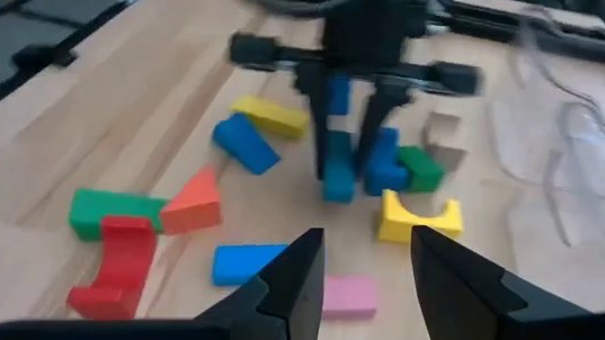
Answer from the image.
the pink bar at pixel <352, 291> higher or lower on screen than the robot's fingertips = lower
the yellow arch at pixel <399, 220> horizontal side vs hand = right
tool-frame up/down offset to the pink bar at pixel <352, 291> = down by 0.10 m
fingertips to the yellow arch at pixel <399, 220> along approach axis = 0.15 m
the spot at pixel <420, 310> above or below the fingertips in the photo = below
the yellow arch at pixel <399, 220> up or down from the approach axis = down
